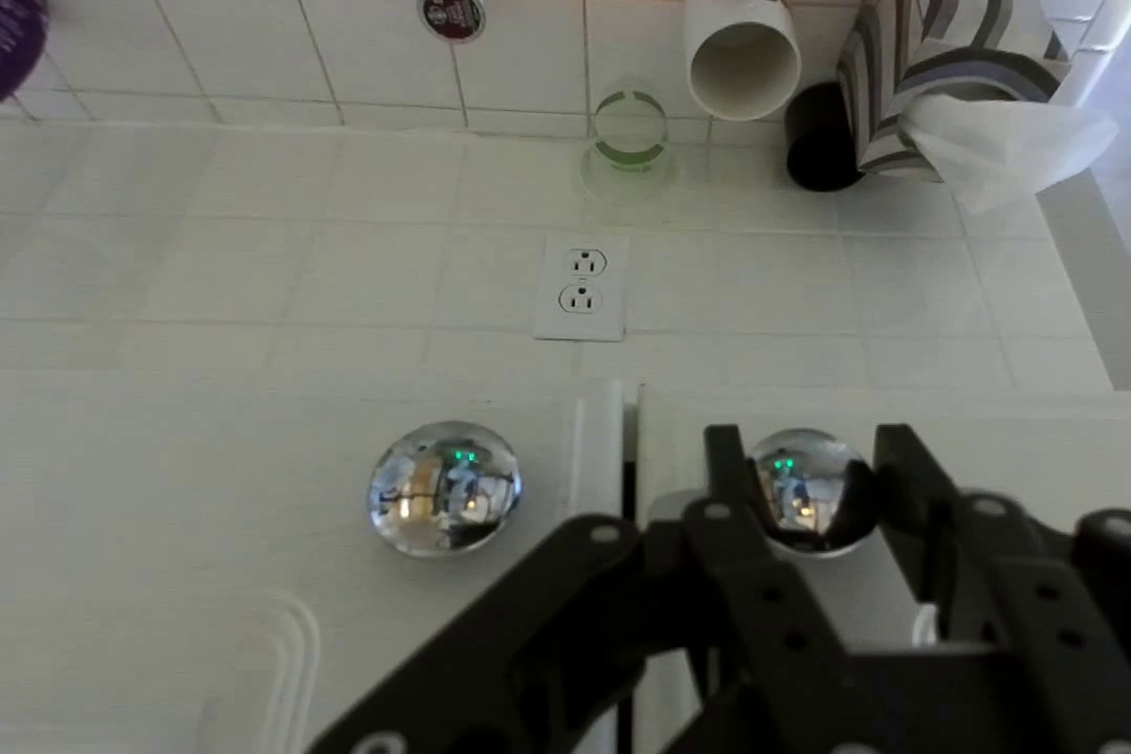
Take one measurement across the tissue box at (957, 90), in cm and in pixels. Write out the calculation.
True size ≈ 15.6 cm
Edges: (842, 90), (1056, 90)
Size in the image = 1056 - 842 = 214 px
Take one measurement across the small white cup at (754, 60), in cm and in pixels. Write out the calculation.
True size ≈ 8.1 cm
Edges: (687, 60), (800, 60)
Size in the image = 800 - 687 = 113 px
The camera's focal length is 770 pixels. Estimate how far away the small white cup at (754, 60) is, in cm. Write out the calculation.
Distance from the camera = focal length · true size / size in the image = 770 · 8.1 / 113 = 55.2 cm
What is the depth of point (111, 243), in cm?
61.9
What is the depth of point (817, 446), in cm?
16.8
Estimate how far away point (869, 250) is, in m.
0.65
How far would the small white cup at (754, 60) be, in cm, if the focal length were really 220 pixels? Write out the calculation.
Distance from the camera = focal length · true size / size in the image = 220 · 8.1 / 113 = 15.8 cm
